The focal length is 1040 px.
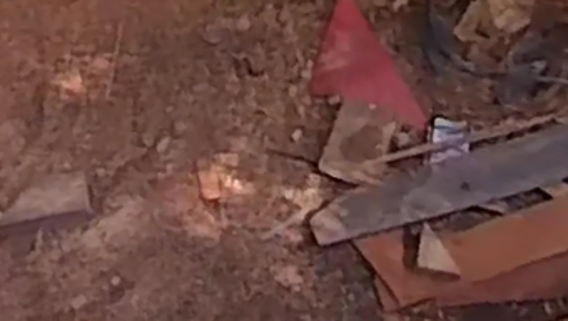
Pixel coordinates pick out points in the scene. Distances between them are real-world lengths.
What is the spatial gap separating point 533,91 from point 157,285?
0.716 metres

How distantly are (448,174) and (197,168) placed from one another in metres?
0.404

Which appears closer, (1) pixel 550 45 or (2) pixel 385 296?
(2) pixel 385 296

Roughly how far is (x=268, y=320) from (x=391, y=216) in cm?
25.4

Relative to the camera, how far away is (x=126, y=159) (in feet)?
5.537

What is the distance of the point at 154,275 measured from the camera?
1613 millimetres

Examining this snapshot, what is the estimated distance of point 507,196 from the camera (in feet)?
5.516

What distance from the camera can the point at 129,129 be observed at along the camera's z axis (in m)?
1.714

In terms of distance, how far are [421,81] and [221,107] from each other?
0.346m

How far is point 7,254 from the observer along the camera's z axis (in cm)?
161.5

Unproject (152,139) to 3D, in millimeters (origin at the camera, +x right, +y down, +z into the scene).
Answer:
(-216, -34, 1699)

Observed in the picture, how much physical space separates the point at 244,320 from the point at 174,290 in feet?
0.392

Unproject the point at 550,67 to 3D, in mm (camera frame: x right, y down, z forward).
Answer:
(457, -159, 1797)

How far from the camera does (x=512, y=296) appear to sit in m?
1.647

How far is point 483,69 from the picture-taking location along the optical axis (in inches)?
71.07

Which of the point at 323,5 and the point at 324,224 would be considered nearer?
the point at 324,224

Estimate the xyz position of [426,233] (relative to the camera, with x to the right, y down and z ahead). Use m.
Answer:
(0.224, 0.114, 1.641)

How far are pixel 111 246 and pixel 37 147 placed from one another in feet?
0.725

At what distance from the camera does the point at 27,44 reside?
1796 mm

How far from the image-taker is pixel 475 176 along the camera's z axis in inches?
66.11
